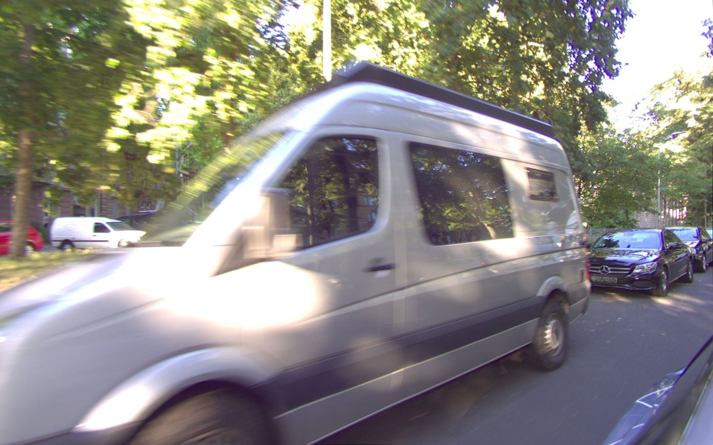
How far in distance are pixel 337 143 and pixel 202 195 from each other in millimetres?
1344

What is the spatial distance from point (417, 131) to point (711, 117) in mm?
45168

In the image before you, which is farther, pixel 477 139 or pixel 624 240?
pixel 624 240

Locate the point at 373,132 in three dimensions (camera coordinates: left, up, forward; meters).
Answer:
(-0.15, 0.57, 2.54)

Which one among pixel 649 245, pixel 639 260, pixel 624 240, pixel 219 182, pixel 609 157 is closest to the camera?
pixel 219 182

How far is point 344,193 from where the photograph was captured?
88.1 inches

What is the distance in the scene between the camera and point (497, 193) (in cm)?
334

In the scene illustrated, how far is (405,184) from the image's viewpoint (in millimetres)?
2569

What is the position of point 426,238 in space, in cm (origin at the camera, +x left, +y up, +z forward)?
(-54, -14, 269)

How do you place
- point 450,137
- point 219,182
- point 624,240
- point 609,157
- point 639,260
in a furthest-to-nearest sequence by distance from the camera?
point 609,157, point 624,240, point 639,260, point 219,182, point 450,137

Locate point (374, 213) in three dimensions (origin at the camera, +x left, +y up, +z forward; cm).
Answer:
(-16, 3, 256)

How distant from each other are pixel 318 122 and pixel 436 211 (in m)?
1.11

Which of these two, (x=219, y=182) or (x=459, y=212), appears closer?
(x=459, y=212)

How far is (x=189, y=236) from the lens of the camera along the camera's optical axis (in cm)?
187

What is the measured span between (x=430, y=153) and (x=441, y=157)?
121 mm

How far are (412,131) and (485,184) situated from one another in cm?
87

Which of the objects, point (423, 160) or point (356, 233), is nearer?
point (356, 233)

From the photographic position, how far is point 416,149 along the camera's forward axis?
9.28 feet

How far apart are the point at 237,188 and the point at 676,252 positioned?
10727mm

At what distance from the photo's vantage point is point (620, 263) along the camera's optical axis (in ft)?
26.4

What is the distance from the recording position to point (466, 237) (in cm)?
300

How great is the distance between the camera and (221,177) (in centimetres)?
343

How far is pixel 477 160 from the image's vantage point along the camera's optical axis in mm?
3227
